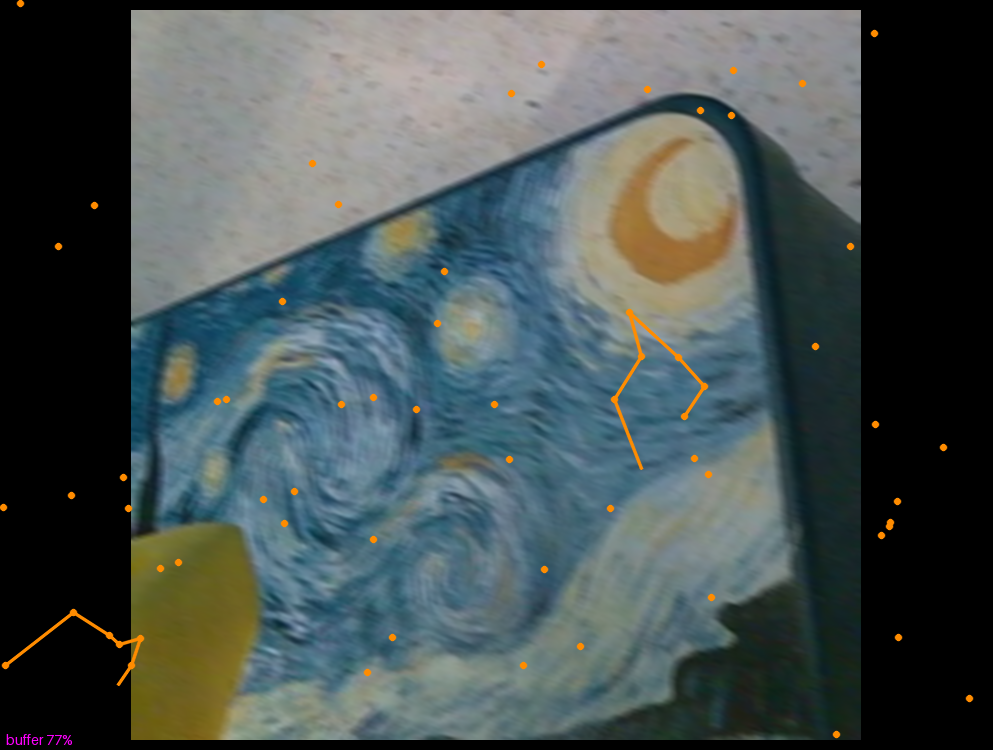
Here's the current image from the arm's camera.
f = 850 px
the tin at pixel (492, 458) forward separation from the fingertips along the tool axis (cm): 2.7
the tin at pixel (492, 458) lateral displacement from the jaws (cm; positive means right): -2.0
